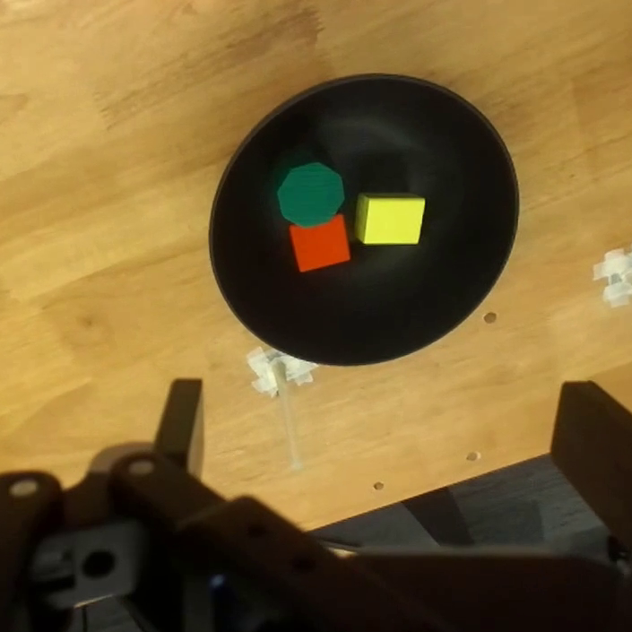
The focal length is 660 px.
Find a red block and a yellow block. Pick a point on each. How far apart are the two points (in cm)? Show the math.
Red block: pixel (320, 245), depth: about 40.3 cm
Yellow block: pixel (388, 213), depth: about 39.5 cm
Difference across the image: about 4.4 cm
Depth difference = 40.3 - 39.5 = 0.8 cm
Straight-line distance = sqrt(difference across the image^2 + depth difference^2) = sqrt(4.4^2 + 0.8^2) = 4.5 cm
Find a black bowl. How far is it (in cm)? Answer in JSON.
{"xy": [356, 312], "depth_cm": 43.2}
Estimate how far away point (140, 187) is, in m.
0.41
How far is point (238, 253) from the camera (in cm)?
38.8
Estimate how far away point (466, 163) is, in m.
0.39
